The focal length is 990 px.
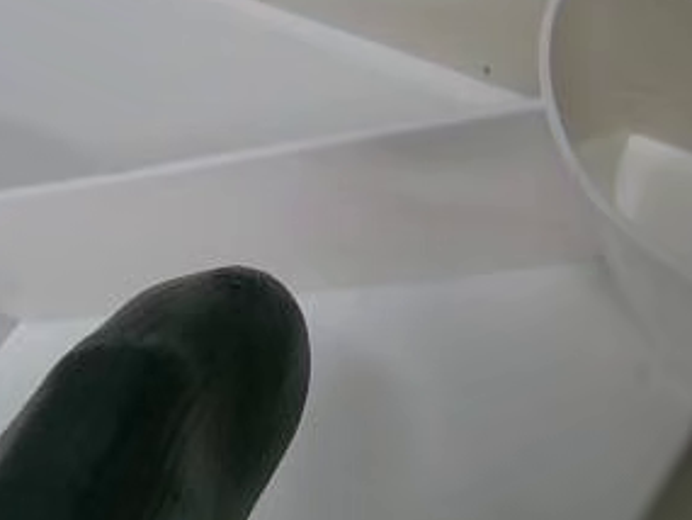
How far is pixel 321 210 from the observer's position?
0.454 feet

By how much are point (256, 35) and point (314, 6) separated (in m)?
0.014

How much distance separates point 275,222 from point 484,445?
4.4 centimetres

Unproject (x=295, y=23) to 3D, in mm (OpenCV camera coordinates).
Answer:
(-9, -43, 182)

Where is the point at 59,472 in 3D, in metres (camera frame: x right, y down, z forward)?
(-0.018, 0.013, 0.065)

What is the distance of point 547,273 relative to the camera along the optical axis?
0.129 meters

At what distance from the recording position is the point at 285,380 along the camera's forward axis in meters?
0.096

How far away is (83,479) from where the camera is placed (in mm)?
65

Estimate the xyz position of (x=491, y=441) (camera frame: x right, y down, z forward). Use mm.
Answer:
(18, 22, 121)

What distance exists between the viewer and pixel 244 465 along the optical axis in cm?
8.4

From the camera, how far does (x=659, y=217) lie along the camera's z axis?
123 mm

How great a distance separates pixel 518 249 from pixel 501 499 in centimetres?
3.3

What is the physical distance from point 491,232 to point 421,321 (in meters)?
0.016

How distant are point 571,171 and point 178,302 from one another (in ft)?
0.183

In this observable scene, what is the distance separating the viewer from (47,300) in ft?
0.558

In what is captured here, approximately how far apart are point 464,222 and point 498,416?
0.084 ft

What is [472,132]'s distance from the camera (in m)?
0.124

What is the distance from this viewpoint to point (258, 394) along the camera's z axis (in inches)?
3.47
